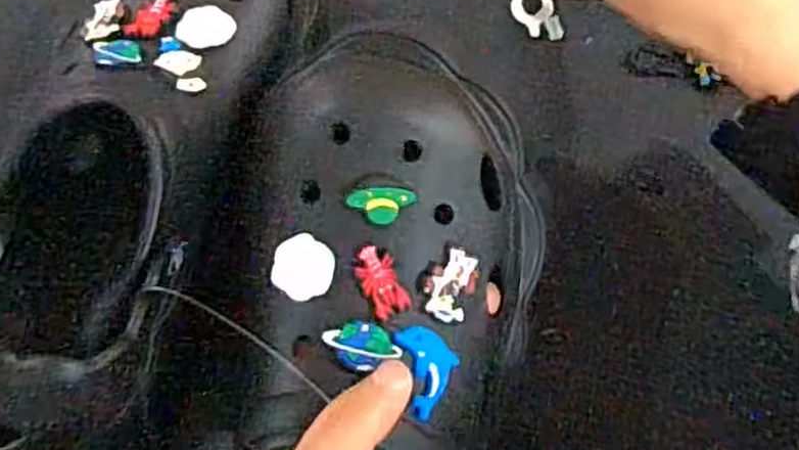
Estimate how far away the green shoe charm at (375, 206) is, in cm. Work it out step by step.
Edge pixels: (343, 201), (416, 201)
True size ≈ 2.7 cm
Size in the image = 416 − 343 = 73 px
Focal length ≈ 780 px
Distance = focal length × true size / size in the image = 780 × 2.7 / 73 = 28.8 cm
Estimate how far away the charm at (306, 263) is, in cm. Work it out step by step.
Edge pixels: (302, 232), (302, 302)
True size ≈ 2.5 cm
Size in the image = 302 − 232 = 70 px
Distance = focal length × true size / size in the image = 780 × 2.5 / 70 = 27.9 cm
